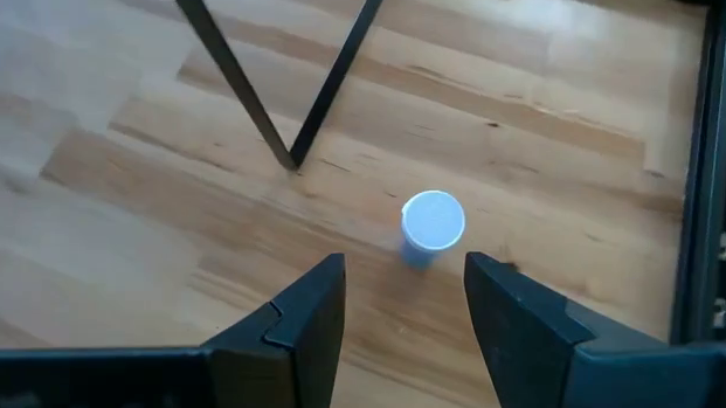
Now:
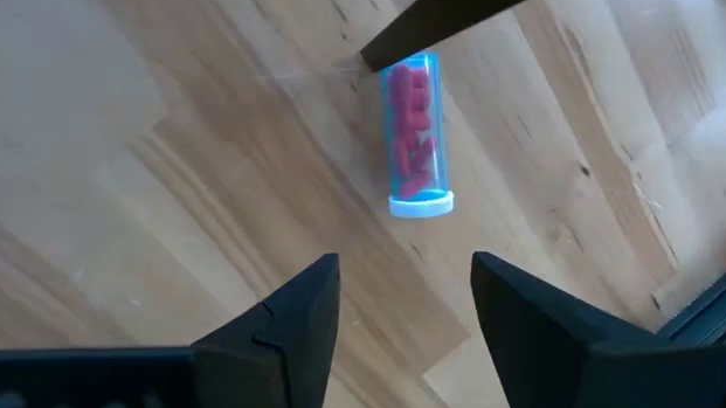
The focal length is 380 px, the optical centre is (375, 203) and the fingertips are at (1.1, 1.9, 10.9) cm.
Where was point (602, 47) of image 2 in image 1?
[437, 58]
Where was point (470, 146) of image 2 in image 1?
[397, 161]
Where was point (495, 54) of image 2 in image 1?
[372, 105]
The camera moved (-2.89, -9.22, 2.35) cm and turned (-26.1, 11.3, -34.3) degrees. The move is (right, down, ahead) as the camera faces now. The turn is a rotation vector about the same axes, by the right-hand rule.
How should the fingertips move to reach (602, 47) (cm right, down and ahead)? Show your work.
Match in image 1: (437, 58)
Lens distortion: small
With the camera's turn undone = (437, 58) rotated by (26.1, -11.3, 34.3) degrees = (521, -114)
Shift in y = -114 - 47 = -161 px
Pixels from centre = -114 - 203 = -317 px
Depth = (focal length · move down - pixels from centre · move ahead) / shift = (380 · (-9.22) - (-317) · 2.35) / (-161) = (-3503.6 - (-744.95)) / (-161) = -2758.65 / (-161) = 17.1 cm
Right of the camera ≈ 10.4 cm
Down from the camera ≈ -7.1 cm
Offset = (right, down, depth) - fingertips = (10.4, -7.1, 17.1) - (1.1, 1.9, 10.9) = (9.3, -9.0, 6.2) cm
Between the fingers? no
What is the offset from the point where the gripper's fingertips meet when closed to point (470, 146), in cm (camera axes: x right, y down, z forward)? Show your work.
Match in image 1: (397, 161)
Lens distortion: small
With the camera's turn undone = (397, 161) rotated by (26.1, -11.3, 34.3) degrees = (403, -26)
Shift in y = -26 - 146 = -172 px
Pixels from centre = -26 - 203 = -229 px
Depth = (focal length · move down - pixels from centre · move ahead) / shift = (380 · (-9.22) - (-229) · 2.35) / (-172) = (-3503.6 - (-538.15)) / (-172) = -2965.45 / (-172) = 17.2 cm
Right of the camera = (x - centre x) · depth / focal length = (470 - 375) · 17.2 / 380 = 4.3 cm
Down from the camera = (y - centre y) · depth / focal length = (146 - 203) · 17.2 / 380 = -2.6 cm
Offset = (right, down, depth) - fingertips = (4.3, -2.6, 17.2) - (1.1, 1.9, 10.9) = (3.2, -4.5, 6.3) cm
Between the fingers? no
